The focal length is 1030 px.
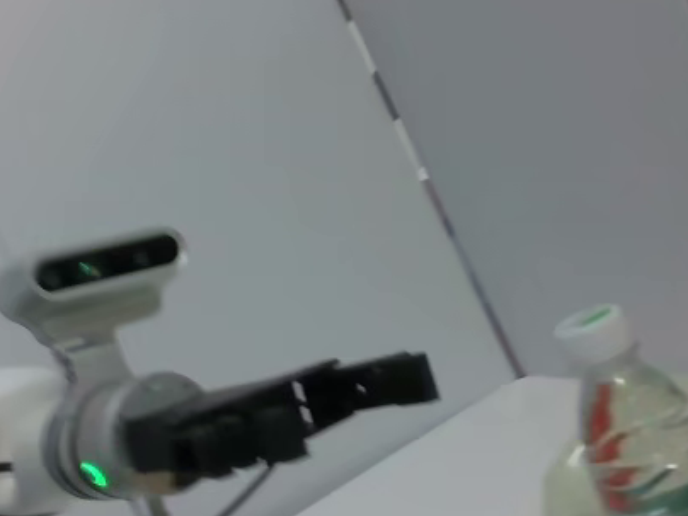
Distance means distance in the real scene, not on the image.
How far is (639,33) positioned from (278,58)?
0.39 m

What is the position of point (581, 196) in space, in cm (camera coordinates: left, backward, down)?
(-19.2, -84.9, -5.0)

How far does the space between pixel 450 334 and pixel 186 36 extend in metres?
0.39

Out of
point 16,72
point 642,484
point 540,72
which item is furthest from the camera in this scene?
point 16,72

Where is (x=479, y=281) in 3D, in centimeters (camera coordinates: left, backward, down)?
(-13.6, -104.2, 2.4)

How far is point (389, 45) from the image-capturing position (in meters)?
0.98

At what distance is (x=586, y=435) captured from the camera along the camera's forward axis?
47.6cm

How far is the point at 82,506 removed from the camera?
3.050 ft

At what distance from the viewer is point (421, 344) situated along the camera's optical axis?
1.03 meters

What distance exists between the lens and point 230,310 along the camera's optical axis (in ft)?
3.19

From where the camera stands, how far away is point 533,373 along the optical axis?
103.7cm

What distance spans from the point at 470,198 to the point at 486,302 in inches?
4.82

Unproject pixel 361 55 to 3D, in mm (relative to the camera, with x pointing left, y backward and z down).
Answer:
(-18, -1021, -201)

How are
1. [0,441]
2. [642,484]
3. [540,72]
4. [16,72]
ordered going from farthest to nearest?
[16,72] > [540,72] > [0,441] > [642,484]

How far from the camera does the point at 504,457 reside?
0.87 metres

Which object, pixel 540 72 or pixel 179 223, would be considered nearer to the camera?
pixel 540 72

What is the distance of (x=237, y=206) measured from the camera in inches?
38.51

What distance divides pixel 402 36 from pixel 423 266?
22.8 cm

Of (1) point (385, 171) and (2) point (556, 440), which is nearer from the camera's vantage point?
(2) point (556, 440)

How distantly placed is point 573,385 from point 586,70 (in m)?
0.32

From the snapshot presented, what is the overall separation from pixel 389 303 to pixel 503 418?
0.511 feet

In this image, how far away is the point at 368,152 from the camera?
40.17 inches

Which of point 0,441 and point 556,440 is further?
point 556,440
